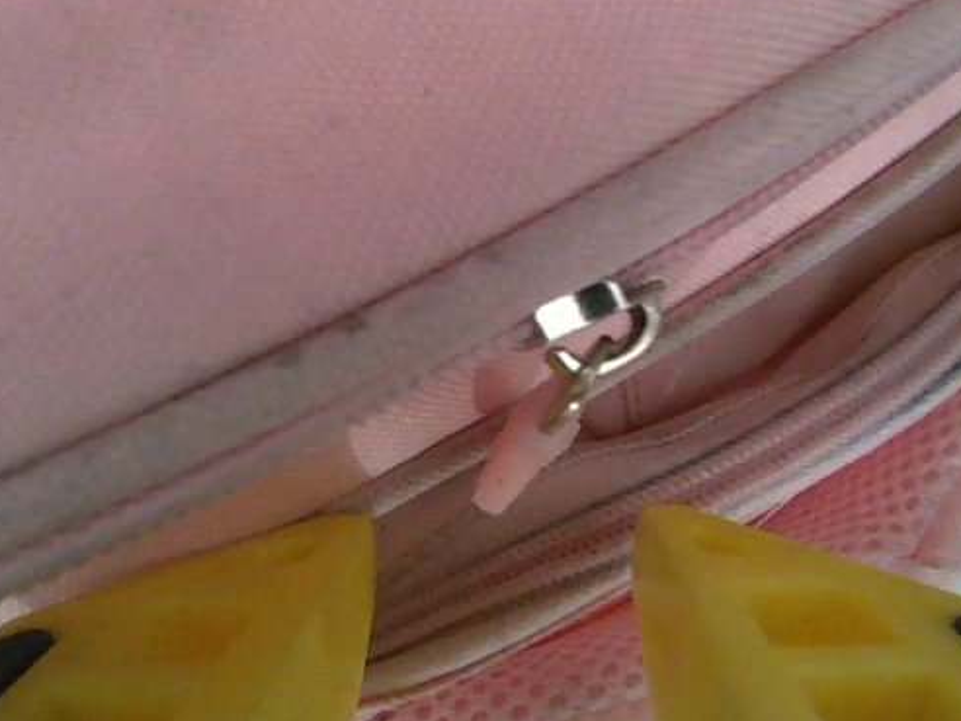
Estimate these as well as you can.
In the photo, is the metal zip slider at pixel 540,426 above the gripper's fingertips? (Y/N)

Y

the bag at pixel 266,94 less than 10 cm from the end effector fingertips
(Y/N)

Y

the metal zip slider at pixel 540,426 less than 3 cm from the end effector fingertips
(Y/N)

Y

